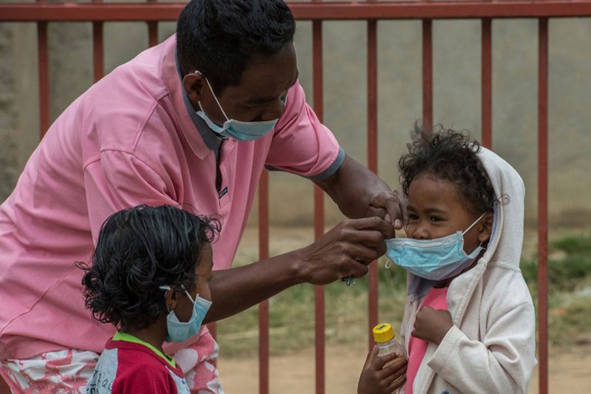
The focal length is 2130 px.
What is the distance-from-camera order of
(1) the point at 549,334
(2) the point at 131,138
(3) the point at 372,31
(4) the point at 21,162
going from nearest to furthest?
(2) the point at 131,138 < (3) the point at 372,31 < (1) the point at 549,334 < (4) the point at 21,162

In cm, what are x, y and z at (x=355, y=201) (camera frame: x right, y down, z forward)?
(19, 2, 678)

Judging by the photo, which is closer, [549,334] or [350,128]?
[549,334]

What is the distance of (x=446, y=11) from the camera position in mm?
7666

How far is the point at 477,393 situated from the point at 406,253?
1.60 ft

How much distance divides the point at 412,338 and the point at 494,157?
0.57m

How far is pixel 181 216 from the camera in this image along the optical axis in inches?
208

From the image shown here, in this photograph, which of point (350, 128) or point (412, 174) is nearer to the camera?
point (412, 174)

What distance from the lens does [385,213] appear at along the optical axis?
6.32 meters

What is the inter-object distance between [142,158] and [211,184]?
0.53 metres

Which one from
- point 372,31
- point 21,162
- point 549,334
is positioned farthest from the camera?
point 21,162

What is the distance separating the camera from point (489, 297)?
5.82m

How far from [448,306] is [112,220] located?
1.11 m

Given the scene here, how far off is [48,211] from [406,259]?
1.00 meters

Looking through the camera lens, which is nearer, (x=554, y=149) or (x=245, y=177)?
(x=245, y=177)

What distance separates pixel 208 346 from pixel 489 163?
1.13 m

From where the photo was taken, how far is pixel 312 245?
19.4 feet

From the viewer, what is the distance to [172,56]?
19.2ft

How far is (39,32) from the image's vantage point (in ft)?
25.5

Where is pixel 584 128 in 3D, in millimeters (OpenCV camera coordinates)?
(2366, -563, 17449)

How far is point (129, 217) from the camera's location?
5.24 metres

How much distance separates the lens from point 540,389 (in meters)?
7.97

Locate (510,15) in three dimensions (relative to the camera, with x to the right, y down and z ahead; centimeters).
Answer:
(77, -65, 765)
